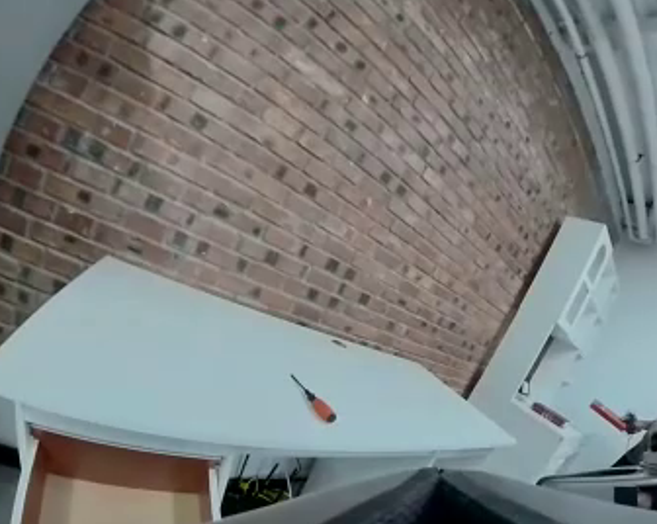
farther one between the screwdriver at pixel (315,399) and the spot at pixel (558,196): spot at pixel (558,196)
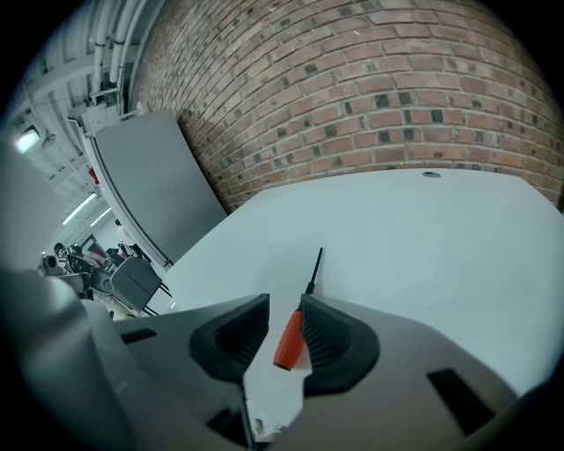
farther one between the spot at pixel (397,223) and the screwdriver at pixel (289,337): spot at pixel (397,223)
